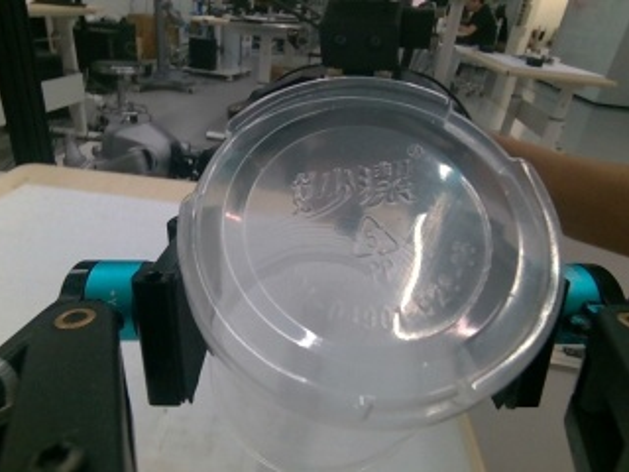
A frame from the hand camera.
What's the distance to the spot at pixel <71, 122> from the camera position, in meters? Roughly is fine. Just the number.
2.68
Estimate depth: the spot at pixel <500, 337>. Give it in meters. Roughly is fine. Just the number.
0.08
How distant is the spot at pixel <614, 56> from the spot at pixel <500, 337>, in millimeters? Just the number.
5424
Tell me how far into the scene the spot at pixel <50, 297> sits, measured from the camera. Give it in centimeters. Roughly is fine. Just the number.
35
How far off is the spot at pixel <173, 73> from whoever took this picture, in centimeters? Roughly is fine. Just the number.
447
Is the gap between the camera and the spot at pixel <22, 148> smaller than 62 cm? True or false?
False.
